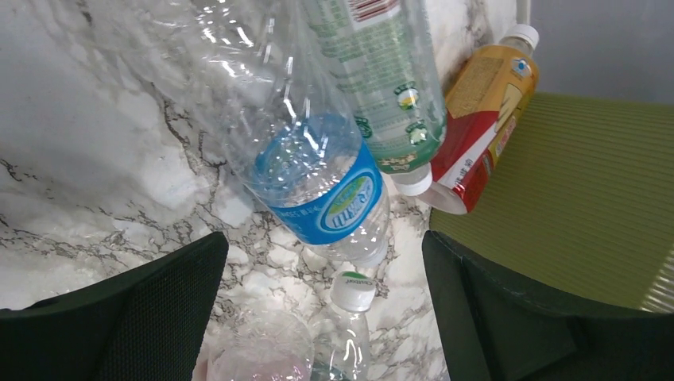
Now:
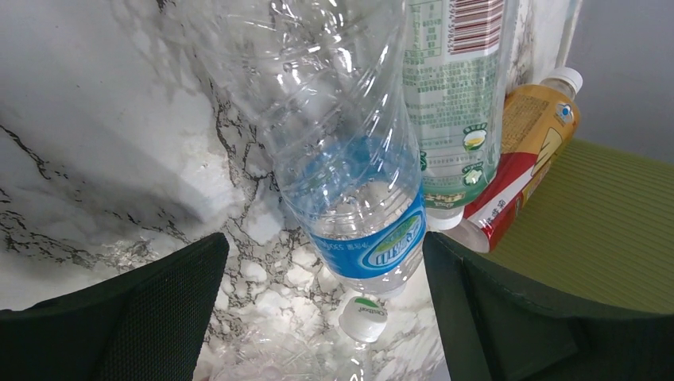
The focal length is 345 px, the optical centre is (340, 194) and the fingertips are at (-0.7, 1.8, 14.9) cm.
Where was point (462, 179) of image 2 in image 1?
[408, 139]
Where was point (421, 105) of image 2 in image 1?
[348, 74]
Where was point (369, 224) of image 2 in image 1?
[314, 187]
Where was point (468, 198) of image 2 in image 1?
[422, 157]
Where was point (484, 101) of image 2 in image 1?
[403, 60]
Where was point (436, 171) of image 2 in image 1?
[382, 134]
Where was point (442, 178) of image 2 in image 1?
[389, 141]
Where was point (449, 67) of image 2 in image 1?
[360, 34]
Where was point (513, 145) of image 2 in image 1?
[474, 106]
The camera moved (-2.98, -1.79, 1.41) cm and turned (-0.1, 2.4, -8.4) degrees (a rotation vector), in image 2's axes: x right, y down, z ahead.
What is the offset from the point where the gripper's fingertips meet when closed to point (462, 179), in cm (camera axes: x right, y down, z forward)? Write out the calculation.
Match in image 1: (408, 139)
Lens distortion: small
Without the rotation = (408, 139) rotated by (0.1, -2.4, 8.4) degrees = (400, 148)
Parallax in x = 400 - 462 = -62 px
Pixels from centre = 400 - 340 = 60 px
Depth = (focal length * move right - pixels from centre * move ahead) / parallax = (345 * (-2.98) - 60 * 1.41) / (-62) = (-1028.1 - 84.6) / (-62) = -1112.7 / (-62) = 17.9 cm
Right of the camera = (x - centre x) * depth / focal length = (462 - 340) * 17.9 / 345 = 6.3 cm
Down from the camera = (y - centre y) * depth / focal length = (179 - 194) * 17.9 / 345 = -0.8 cm
Offset = (right, down, depth) - fingertips = (6.3, -0.8, 17.9) - (-0.7, 1.8, 14.9) = (7.0, -2.6, 3.0) cm
Between the fingers? no
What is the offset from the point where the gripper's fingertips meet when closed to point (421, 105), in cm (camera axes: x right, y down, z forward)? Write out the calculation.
Match in image 1: (348, 74)
Lens distortion: small
Without the rotation = (348, 74) rotated by (0.1, -2.4, 8.4) degrees = (351, 75)
Parallax in x = 351 - 421 = -70 px
Pixels from centre = 351 - 340 = 11 px
Depth = (focal length * move right - pixels from centre * move ahead) / parallax = (345 * (-2.98) - 11 * 1.41) / (-70) = (-1028.1 - 15.51) / (-70) = -1043.61 / (-70) = 14.9 cm
Right of the camera = (x - centre x) * depth / focal length = (421 - 340) * 14.9 / 345 = 3.5 cm
Down from the camera = (y - centre y) * depth / focal length = (105 - 194) * 14.9 / 345 = -3.8 cm
Offset = (right, down, depth) - fingertips = (3.5, -3.8, 14.9) - (-0.7, 1.8, 14.9) = (4.2, -5.6, 0.0) cm
Between the fingers? no
